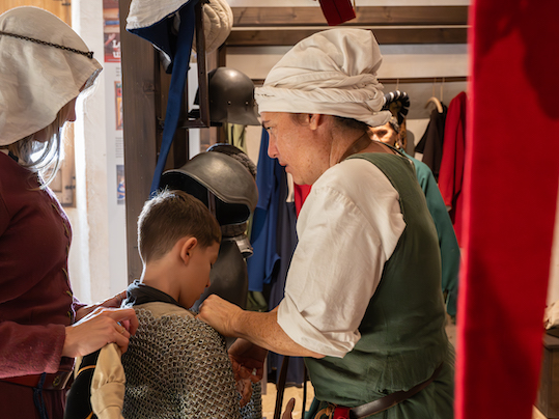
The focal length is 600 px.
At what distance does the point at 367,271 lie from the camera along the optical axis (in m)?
1.18

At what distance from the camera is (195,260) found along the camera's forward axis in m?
1.45

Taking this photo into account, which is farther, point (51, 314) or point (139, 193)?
point (139, 193)

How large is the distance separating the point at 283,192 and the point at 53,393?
2748 mm

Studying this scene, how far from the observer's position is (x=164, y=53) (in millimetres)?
1960

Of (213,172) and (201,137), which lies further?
(201,137)

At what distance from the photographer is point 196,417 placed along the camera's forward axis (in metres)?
1.25

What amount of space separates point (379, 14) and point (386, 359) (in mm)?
3686

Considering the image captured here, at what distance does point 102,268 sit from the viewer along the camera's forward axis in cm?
479

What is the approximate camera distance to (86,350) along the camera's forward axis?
1102 mm

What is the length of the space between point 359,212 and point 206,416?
21.0 inches

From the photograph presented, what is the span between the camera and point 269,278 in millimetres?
3960

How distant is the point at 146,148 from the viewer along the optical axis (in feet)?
6.76

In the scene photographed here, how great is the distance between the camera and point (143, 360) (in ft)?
4.21

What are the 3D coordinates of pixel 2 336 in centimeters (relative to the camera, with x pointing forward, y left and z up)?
(108, 50, -23)

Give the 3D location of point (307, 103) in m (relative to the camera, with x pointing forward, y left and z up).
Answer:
(1.30, -0.06, 0.23)

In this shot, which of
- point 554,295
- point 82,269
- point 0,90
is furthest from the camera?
point 82,269

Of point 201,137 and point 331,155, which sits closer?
point 331,155

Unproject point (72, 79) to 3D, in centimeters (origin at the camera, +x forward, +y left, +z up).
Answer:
(130, 45, 28)

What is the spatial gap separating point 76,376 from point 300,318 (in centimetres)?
43

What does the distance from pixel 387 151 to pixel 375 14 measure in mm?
3352

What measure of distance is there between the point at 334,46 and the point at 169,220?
1.82ft

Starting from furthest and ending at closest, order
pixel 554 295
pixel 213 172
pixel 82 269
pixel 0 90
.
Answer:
pixel 82 269, pixel 554 295, pixel 213 172, pixel 0 90
